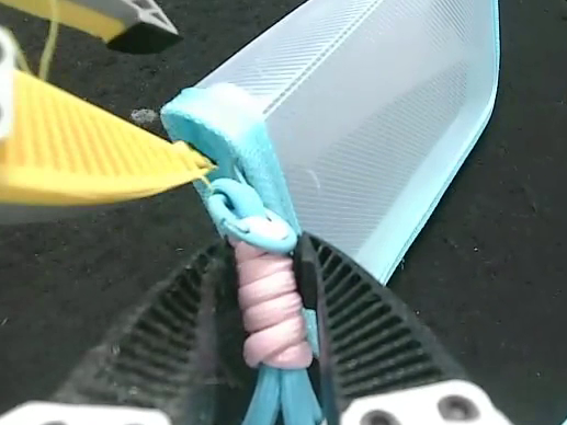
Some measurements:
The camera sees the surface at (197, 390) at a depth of 8.6cm.
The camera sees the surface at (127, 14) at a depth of 13.5cm.
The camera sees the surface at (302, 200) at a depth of 16.4cm.
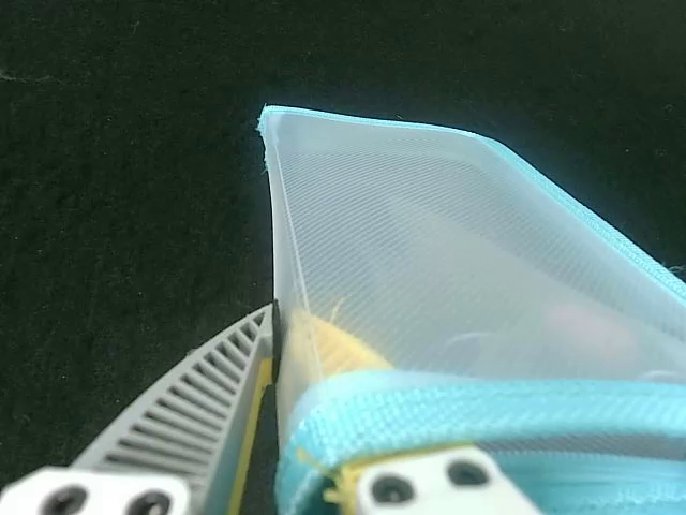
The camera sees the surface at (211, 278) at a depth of 24.2cm.
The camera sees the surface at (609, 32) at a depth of 36.2cm.
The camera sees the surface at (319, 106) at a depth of 30.1cm.
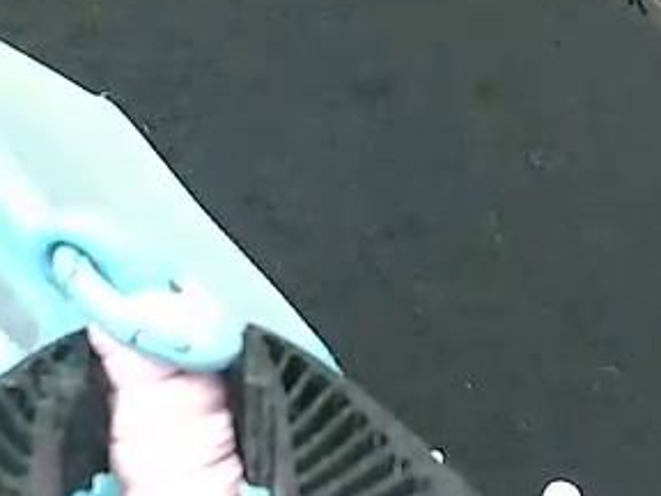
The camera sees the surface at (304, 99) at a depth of 37.3cm.
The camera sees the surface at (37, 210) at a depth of 13.3cm.
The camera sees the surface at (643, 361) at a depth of 36.7cm.
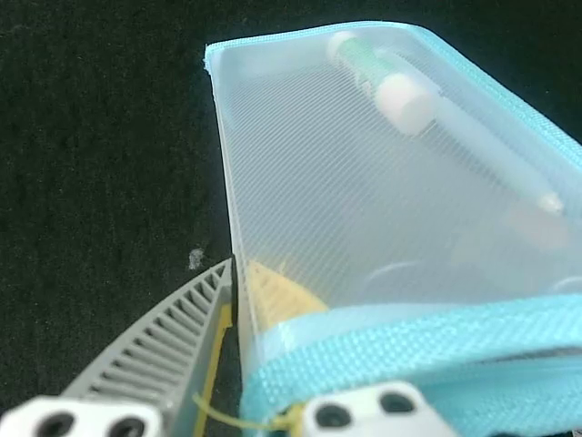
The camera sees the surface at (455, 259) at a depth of 18.4cm.
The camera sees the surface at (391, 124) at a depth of 22.8cm.
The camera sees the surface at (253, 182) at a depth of 20.9cm.
